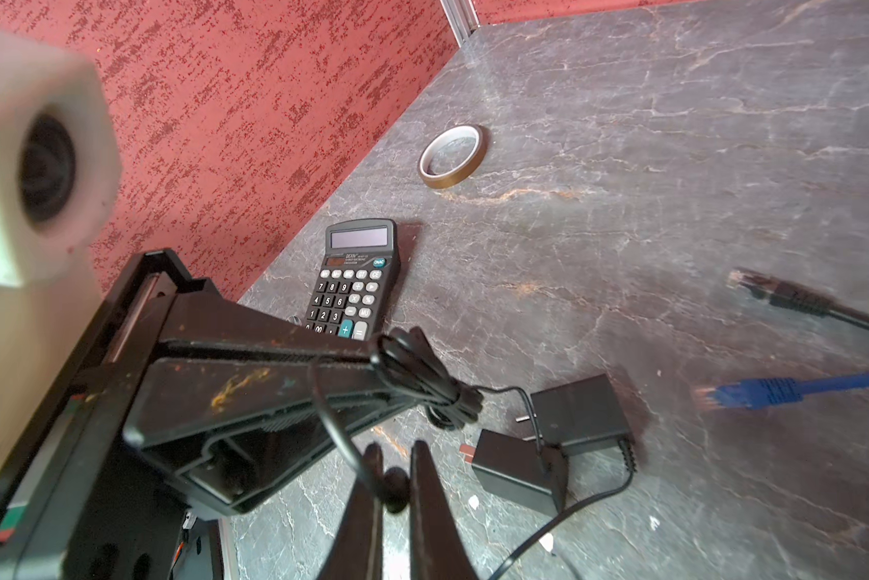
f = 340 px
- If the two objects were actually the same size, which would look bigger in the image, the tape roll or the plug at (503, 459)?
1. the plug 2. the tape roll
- 1. the plug
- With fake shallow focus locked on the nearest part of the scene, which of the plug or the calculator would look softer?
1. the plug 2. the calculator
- 2. the calculator
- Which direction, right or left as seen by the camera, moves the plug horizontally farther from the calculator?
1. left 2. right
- 2. right
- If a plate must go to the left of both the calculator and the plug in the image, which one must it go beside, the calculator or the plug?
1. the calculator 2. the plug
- 1. the calculator
